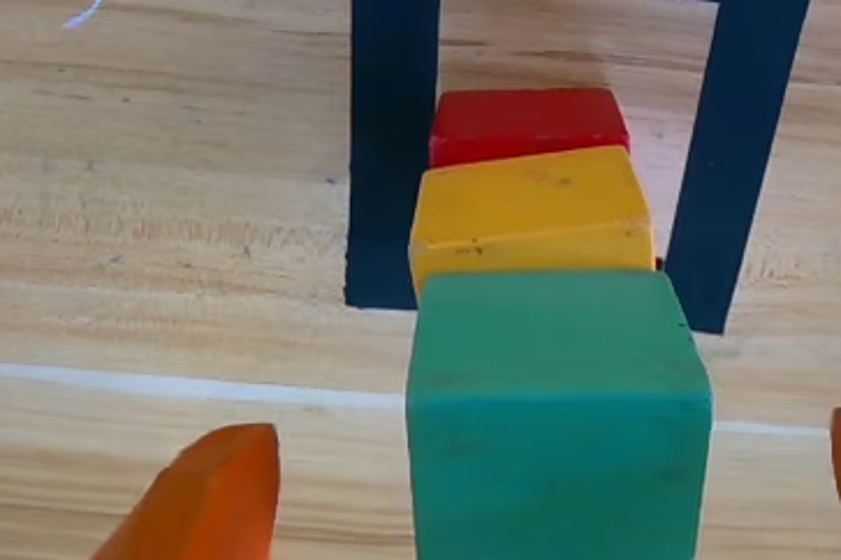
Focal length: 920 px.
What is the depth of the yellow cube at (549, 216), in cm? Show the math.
Real size: about 3.9 cm
Endpoints: (414, 231), (644, 206)
Apparent size = sqrt((644 - 414)^2 + (231 - 206)^2) = 231 px
Distance from the camera = focal length * real size / apparent size = 920 * 3.9 / 231 = 15.5 cm
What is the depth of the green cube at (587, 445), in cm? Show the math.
Real size: about 3.9 cm
Endpoints: (408, 445), (707, 445)
Apparent size = 707 - 408 = 299 px
Distance from the camera = focal length * real size / apparent size = 920 * 3.9 / 299 = 12.0 cm
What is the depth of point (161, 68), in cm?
21.1
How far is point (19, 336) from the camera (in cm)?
24.8
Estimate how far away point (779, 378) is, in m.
0.255
